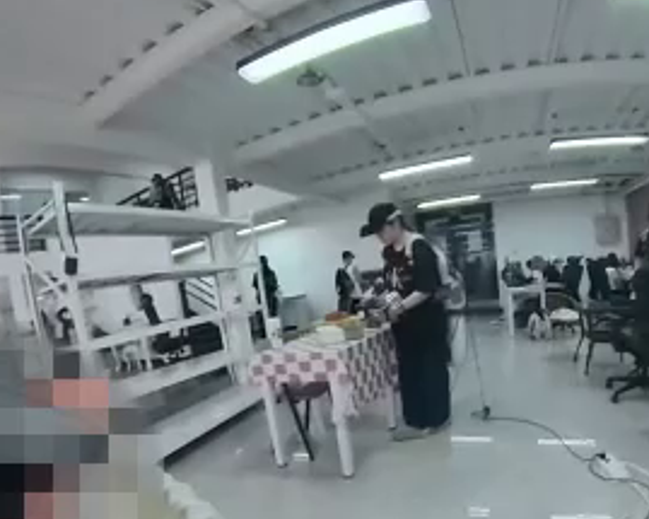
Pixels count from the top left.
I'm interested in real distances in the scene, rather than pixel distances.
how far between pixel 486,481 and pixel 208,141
12.6 feet

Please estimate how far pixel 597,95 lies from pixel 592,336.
8.3 feet

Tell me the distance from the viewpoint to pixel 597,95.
11.0 feet

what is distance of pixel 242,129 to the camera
12.2 feet

